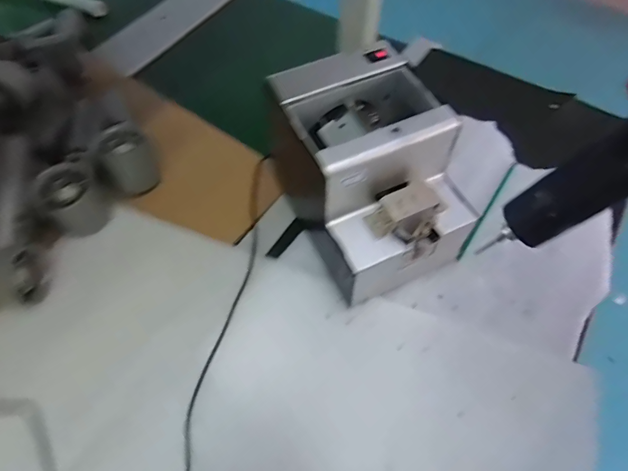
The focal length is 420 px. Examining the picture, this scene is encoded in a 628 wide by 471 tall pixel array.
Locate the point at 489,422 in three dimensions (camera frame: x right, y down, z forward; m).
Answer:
(0.144, 0.153, 0.348)

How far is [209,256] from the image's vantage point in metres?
0.417

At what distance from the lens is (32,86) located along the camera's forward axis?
47.4 cm

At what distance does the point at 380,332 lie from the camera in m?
0.391

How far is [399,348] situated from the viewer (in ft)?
1.246

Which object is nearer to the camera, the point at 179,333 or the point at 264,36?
the point at 179,333

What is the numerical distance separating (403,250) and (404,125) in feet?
0.332

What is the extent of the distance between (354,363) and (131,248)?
244 mm

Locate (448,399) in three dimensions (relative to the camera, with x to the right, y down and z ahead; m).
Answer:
(0.115, 0.141, 0.363)

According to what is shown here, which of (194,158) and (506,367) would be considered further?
(194,158)

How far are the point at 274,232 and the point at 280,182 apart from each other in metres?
0.064

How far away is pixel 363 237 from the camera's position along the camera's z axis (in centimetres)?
36.1

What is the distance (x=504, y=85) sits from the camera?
60.5cm

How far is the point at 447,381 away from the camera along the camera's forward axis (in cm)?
36.7

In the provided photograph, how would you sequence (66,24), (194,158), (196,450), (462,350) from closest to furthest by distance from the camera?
(196,450) → (462,350) → (194,158) → (66,24)

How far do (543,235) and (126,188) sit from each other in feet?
1.327

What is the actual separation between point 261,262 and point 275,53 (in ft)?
1.586

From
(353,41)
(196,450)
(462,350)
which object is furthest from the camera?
(353,41)

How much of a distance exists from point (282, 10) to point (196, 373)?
615mm

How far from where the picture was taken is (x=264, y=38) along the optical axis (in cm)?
74.8

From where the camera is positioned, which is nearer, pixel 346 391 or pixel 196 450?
pixel 196 450

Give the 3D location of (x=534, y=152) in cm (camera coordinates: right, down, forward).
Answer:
(33.0, -12.4, 63.4)

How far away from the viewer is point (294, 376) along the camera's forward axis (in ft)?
1.258
